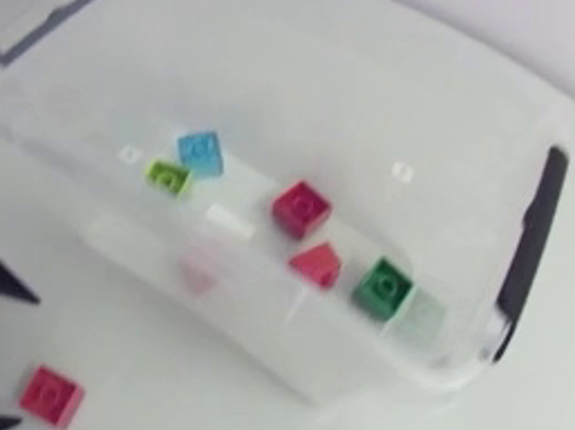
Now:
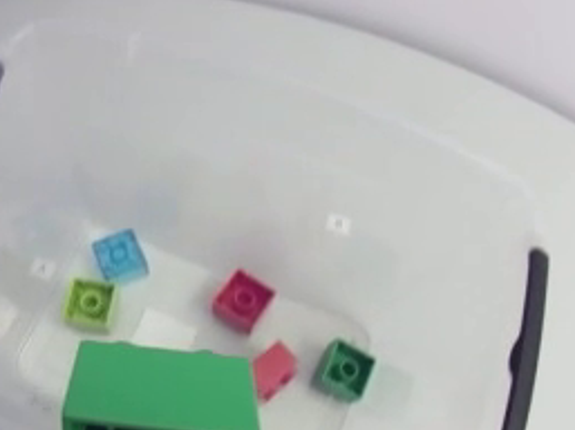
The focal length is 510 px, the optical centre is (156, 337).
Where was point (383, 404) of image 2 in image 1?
[416, 325]
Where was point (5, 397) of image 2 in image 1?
[81, 152]
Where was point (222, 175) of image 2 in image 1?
[298, 82]
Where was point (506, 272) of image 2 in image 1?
[525, 174]
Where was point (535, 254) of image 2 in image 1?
[554, 153]
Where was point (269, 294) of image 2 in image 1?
[325, 207]
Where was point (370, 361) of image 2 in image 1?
[408, 285]
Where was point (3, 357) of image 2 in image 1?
[75, 219]
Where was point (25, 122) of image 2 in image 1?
[141, 12]
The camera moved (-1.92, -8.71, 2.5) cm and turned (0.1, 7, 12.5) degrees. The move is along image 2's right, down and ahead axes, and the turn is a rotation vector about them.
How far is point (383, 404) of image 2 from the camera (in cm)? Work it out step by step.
Same point in image 1: (416, 325)
Lens distortion: too large to triangulate
Depth by eye ≈ 33.1 cm
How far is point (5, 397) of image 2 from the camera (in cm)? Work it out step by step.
Same point in image 1: (81, 152)
Lens distortion: too large to triangulate
Depth by eye ≈ 17.1 cm
